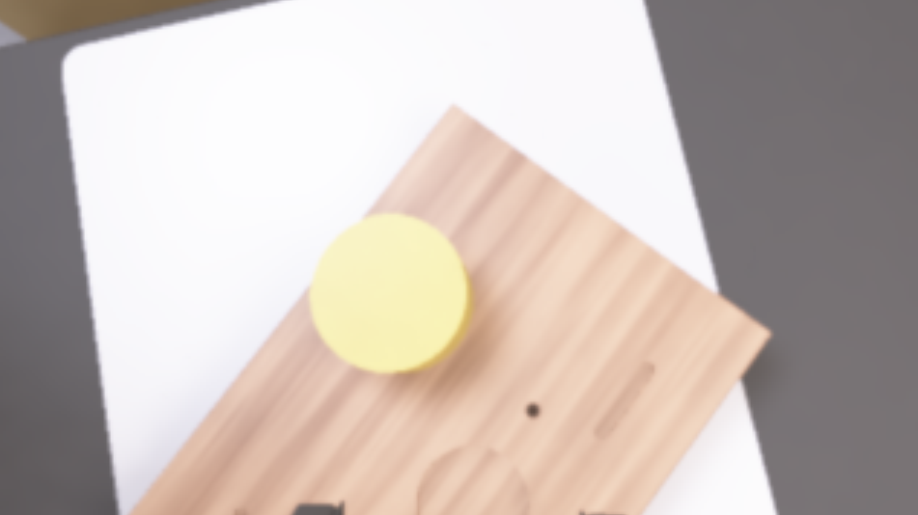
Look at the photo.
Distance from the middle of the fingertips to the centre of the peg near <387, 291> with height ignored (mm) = 72
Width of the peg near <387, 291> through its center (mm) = 55
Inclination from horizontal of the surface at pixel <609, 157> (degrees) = 0
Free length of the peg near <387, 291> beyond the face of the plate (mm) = 41
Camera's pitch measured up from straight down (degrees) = 8
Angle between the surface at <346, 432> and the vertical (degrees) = 90
